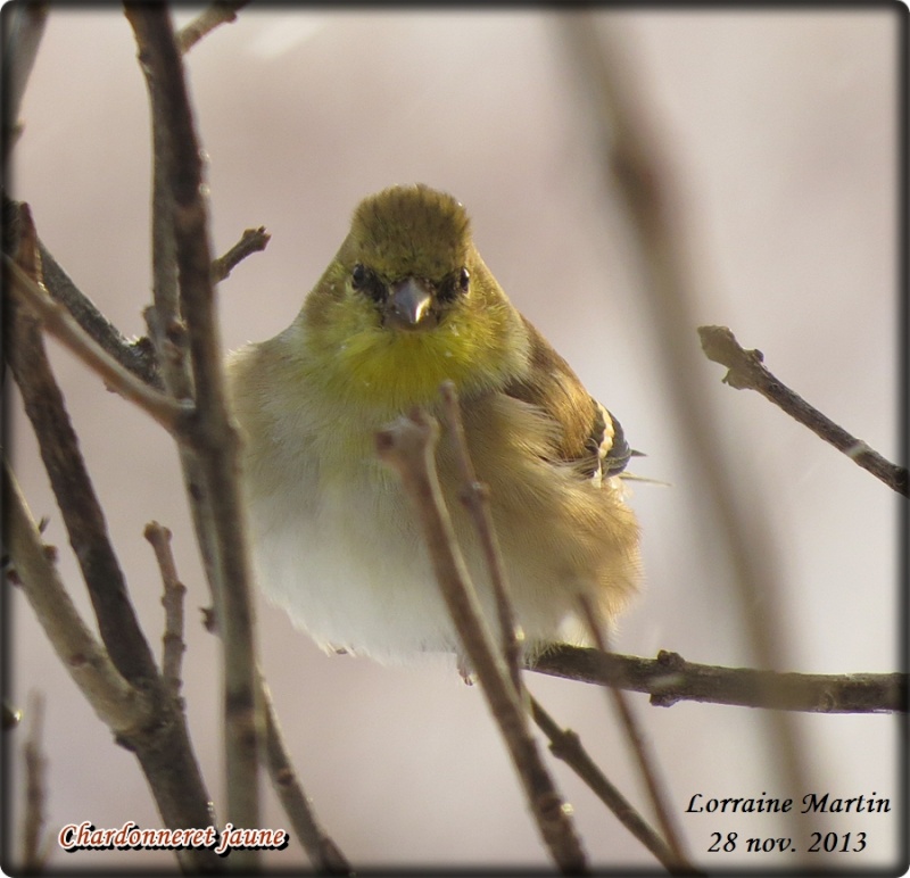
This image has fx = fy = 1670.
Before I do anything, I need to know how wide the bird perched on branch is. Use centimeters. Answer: Around 6.4 cm
